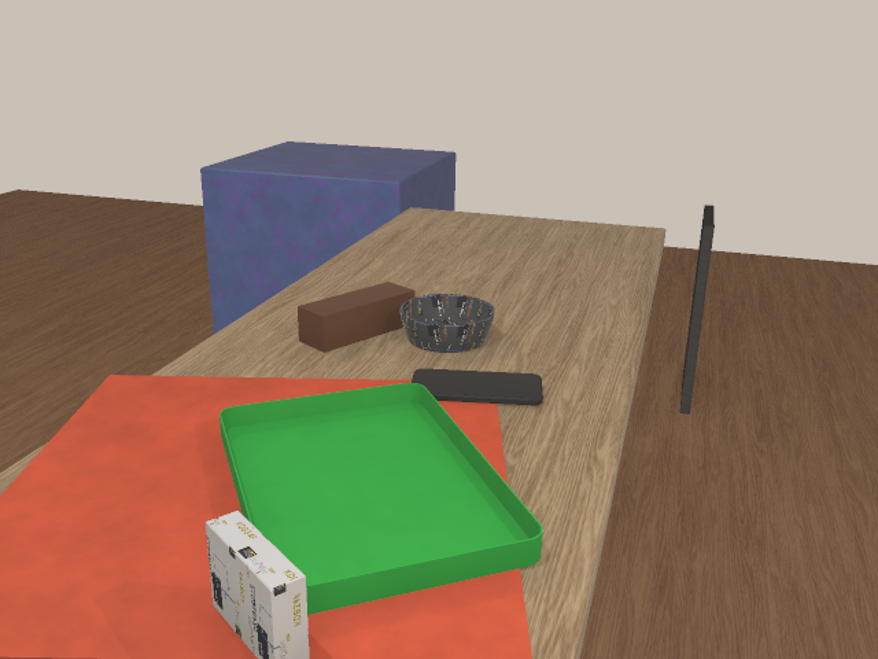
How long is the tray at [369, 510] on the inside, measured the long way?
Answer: 0.30 m
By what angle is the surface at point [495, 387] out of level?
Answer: 0 degrees
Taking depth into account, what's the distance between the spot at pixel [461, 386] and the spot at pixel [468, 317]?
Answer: 0.22 m
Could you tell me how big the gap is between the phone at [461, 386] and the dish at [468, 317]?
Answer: 0.07 m
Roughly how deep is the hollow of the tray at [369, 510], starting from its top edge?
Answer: 0.02 m
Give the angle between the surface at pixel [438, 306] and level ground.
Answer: 76 degrees
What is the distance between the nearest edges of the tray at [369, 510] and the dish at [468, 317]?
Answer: 0.14 m
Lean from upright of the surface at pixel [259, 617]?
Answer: 0 degrees
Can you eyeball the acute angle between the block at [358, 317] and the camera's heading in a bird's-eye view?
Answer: 45 degrees
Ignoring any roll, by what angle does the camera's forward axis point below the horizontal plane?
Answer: 21 degrees
